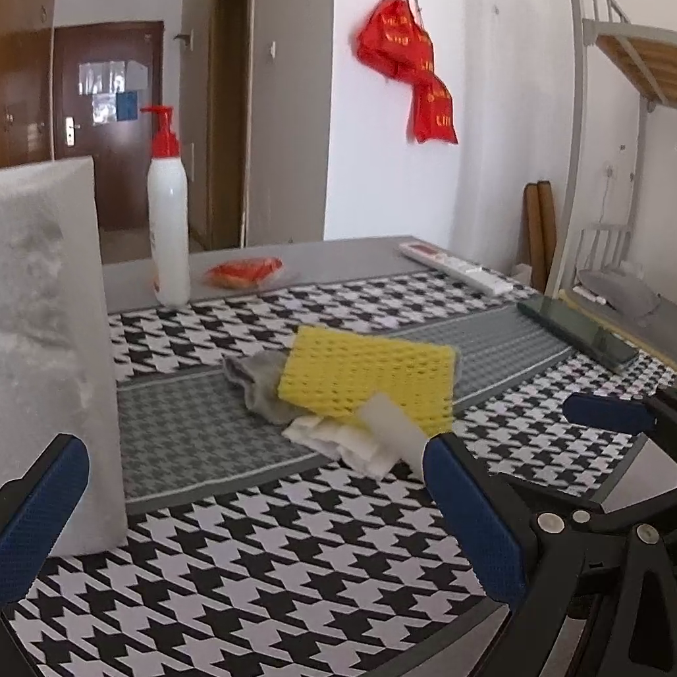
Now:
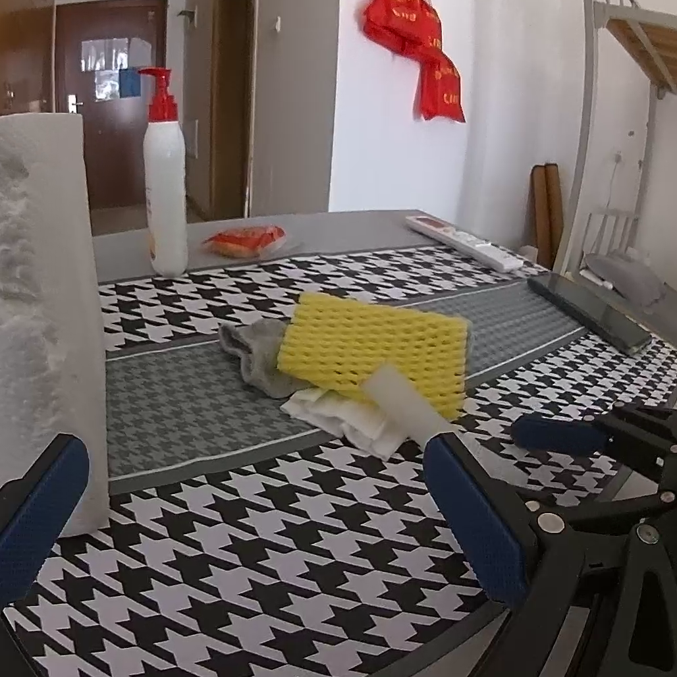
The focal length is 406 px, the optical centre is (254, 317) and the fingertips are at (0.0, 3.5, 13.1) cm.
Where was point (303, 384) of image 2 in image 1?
[302, 412]
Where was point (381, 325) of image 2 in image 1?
[374, 355]
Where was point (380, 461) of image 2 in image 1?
[374, 482]
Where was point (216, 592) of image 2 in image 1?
[227, 600]
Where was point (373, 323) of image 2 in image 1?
[367, 352]
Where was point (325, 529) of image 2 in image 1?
[325, 543]
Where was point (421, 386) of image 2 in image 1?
[411, 411]
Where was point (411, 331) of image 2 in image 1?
[402, 360]
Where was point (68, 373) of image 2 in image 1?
[94, 408]
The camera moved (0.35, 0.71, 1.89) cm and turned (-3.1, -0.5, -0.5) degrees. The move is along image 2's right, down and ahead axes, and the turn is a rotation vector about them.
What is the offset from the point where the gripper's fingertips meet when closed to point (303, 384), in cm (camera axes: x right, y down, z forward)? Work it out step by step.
In image 1: (302, 412)
Lens distortion: small
With the camera's turn undone = (302, 412) rotated by (3.1, 0.5, 0.5) degrees = (304, 390)
Parallax in y = 390 - 384 = 6 px, too small to triangulate
Depth by eye ≈ 23.6 cm
Right of the camera = (x - centre x) · depth / focal length = (303 - 254) · 23.6 / 406 = 2.8 cm
Down from the camera = (y - centre y) · depth / focal length = (384 - 317) · 23.6 / 406 = 3.9 cm
From the fingertips = (right, down, depth) - fingertips = (2.8, 3.9, 23.6) - (0.0, 3.5, 13.1) = (2.8, 0.4, 10.5) cm
Between the fingers? no
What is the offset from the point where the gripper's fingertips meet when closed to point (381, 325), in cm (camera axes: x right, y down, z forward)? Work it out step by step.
In image 1: (374, 355)
Lens distortion: small
With the camera's turn undone = (374, 355) rotated by (3.1, 0.5, 0.5) degrees = (377, 334)
Parallax in y = 334 - 325 = 9 px, too small to triangulate
Depth by eye ≈ 24.4 cm
Right of the camera ≈ 7.9 cm
Down from the camera ≈ 0.5 cm
From the fingertips = (right, down, depth) - fingertips = (7.9, 0.5, 24.4) - (0.0, 3.5, 13.1) = (7.9, -3.0, 11.3) cm
Between the fingers? no
